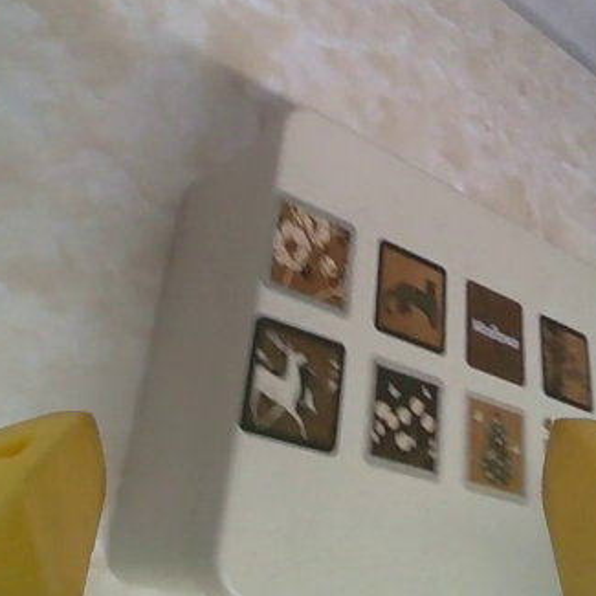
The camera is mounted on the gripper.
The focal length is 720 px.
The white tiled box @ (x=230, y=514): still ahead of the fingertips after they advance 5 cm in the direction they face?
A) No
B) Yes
B

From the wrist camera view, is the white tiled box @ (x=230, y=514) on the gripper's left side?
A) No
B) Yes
B

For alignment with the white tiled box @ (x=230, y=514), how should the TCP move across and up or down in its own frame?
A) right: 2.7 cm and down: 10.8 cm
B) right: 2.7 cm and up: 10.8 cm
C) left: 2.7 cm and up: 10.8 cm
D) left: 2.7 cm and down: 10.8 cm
D

